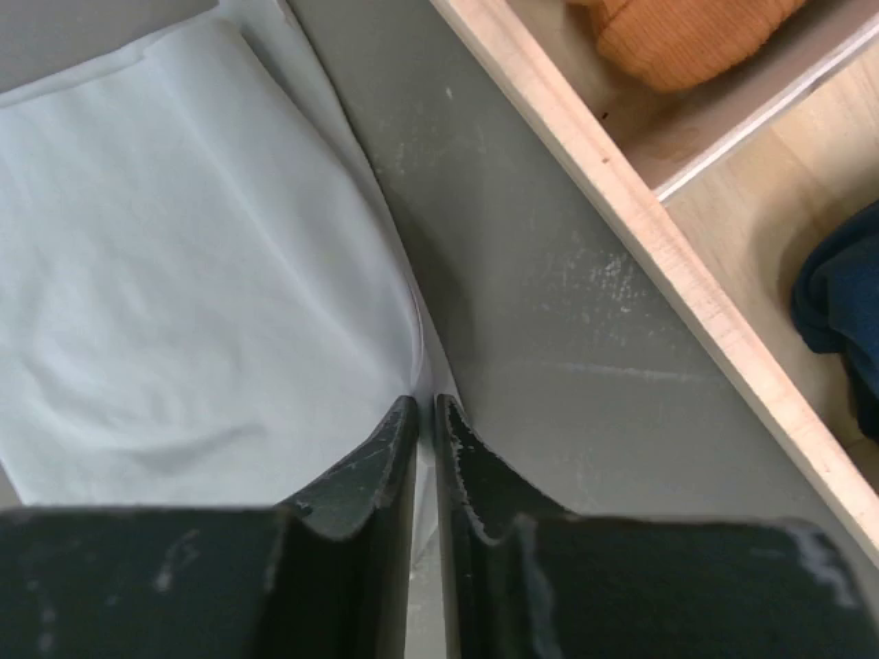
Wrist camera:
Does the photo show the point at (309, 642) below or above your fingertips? Below
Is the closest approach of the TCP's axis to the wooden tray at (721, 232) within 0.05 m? No
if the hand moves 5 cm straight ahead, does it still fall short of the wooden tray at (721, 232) No
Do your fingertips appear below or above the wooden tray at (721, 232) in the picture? Below
